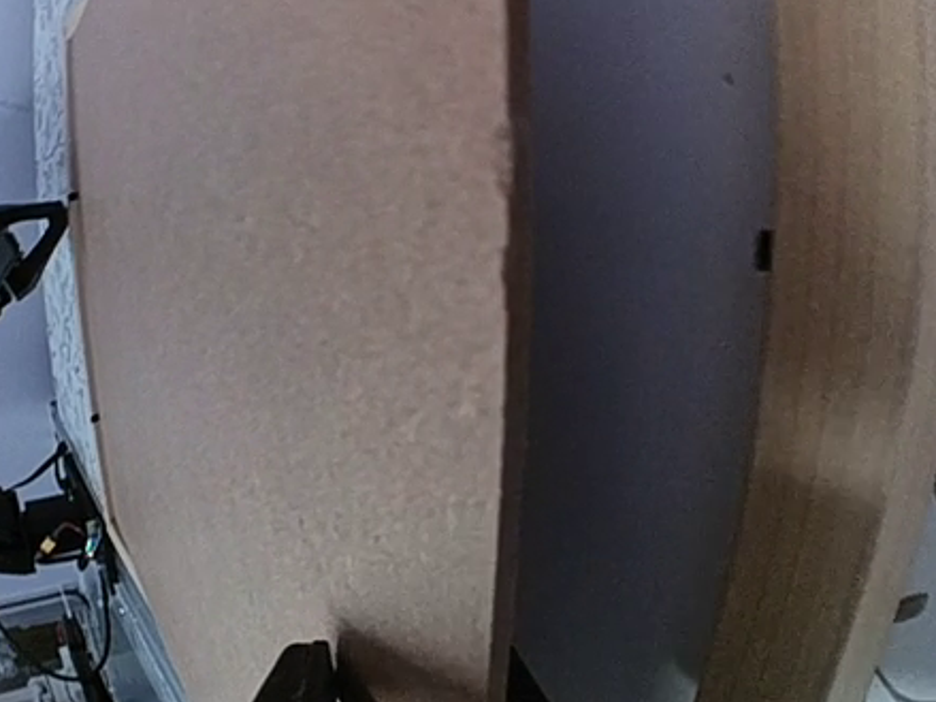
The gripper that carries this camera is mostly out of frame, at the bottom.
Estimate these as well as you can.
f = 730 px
Operator: If I wanted my jaws lined up with the brown rectangular backing board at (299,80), how far would I slide sideways?
Robot: Left 1.3 centimetres.
Operator: What is the depth value of the brown rectangular backing board?
Robot: 9.5 centimetres.
